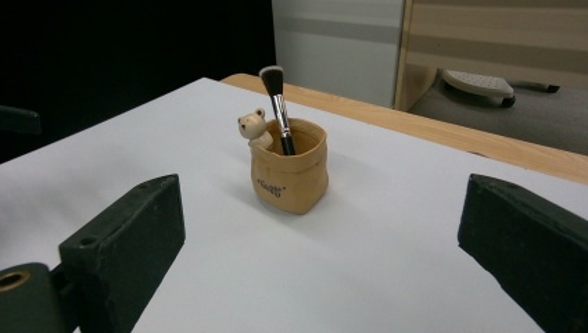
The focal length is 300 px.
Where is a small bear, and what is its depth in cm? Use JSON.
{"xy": [254, 132], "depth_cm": 28.3}
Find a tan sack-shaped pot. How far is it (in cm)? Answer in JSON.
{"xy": [289, 176], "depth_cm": 28.5}
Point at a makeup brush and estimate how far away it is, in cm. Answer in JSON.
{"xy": [272, 72], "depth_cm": 31.5}
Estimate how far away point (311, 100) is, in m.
0.574
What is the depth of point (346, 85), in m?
1.640
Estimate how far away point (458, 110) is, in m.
1.681
